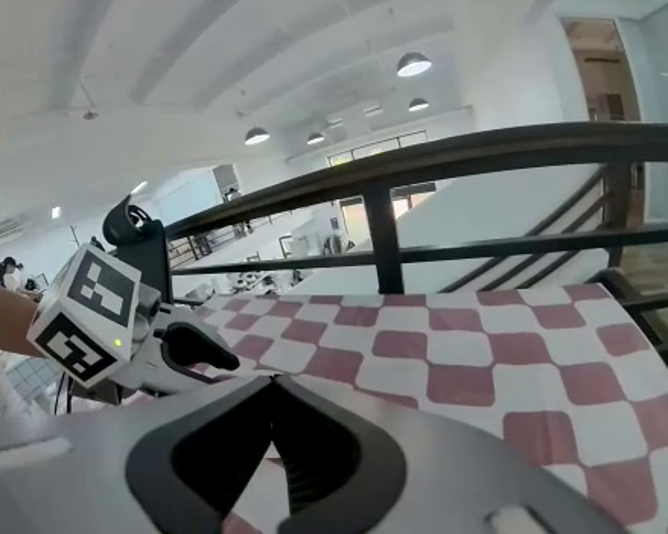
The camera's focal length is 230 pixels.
Relative to the camera, the spot at (x=302, y=55) sits at a depth of 343 centimetres.
Of the spot at (x=467, y=113) and the spot at (x=124, y=136), nearest the camera position is the spot at (x=124, y=136).
From the viewpoint of this photo, the spot at (x=213, y=75) is 309 centimetres away.
Checking the spot at (x=236, y=108) against the spot at (x=143, y=154), the one with less depth is the spot at (x=143, y=154).
From where the picture was taken, the spot at (x=303, y=90) is about 460 centimetres away.
In the real scene, the spot at (x=303, y=90) and the spot at (x=213, y=75) are separated by 217 centimetres, point to point.
